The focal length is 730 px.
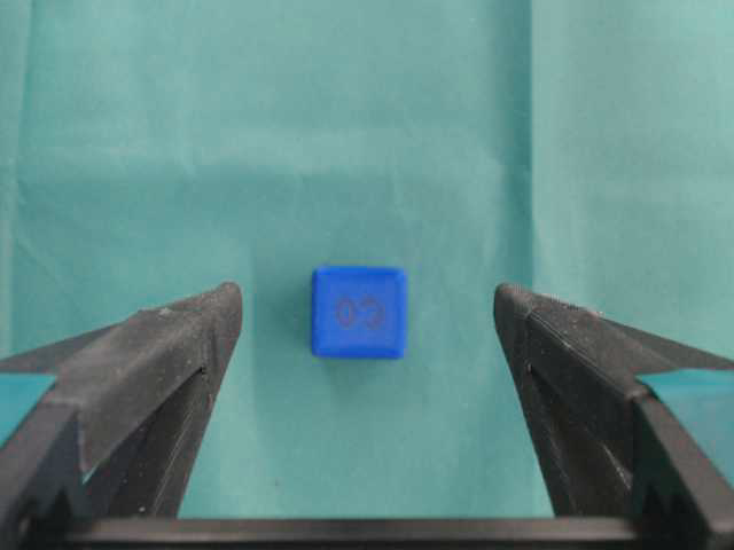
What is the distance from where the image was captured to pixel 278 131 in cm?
34.8

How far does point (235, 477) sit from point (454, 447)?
10.3 cm

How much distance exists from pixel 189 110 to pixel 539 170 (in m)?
0.169

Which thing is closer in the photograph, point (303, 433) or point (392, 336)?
point (392, 336)

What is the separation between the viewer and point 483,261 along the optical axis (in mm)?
346

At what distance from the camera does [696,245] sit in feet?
1.143

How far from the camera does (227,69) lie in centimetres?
34.9

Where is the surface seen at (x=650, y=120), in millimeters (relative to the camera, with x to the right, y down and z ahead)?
(143, -72, 351)

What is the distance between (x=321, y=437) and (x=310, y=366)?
0.034 meters

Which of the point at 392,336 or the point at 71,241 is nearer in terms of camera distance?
the point at 392,336

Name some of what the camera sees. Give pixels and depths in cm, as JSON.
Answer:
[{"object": "blue block", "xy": [359, 313], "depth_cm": 30.2}]

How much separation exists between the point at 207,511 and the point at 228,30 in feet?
0.748

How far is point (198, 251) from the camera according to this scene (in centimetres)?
34.4

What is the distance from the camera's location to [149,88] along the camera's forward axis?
0.347 metres

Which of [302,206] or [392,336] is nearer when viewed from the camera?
[392,336]

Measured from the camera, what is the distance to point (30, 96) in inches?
13.61

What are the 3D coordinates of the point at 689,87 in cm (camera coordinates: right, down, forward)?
(16.2, -8.9, 35.2)

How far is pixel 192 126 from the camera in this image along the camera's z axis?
347 millimetres
